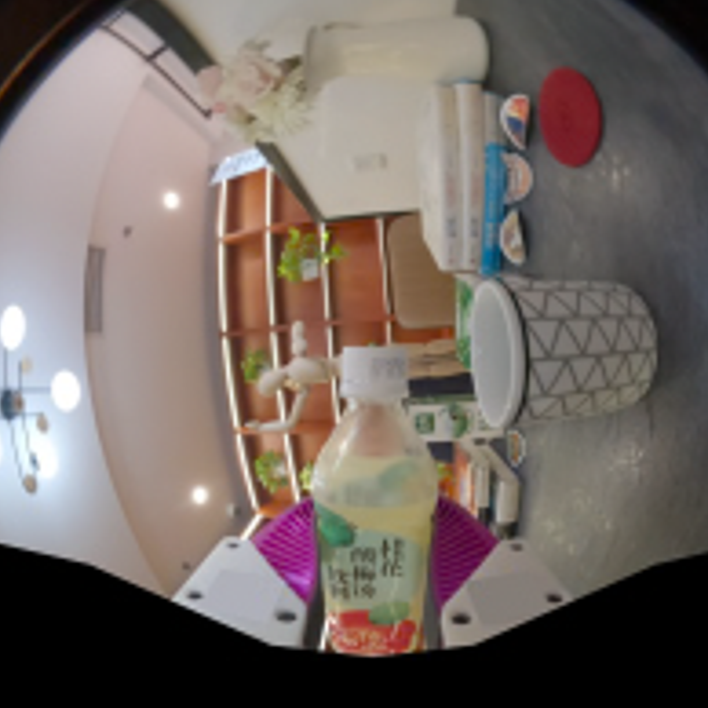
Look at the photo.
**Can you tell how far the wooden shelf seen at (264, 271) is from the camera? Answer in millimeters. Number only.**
2502

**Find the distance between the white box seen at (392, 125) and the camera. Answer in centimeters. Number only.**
62.6

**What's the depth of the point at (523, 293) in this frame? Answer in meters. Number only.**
0.131

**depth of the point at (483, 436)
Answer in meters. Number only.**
0.384

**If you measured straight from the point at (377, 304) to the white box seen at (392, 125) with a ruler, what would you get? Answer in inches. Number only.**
69.2

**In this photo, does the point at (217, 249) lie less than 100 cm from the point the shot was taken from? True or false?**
false

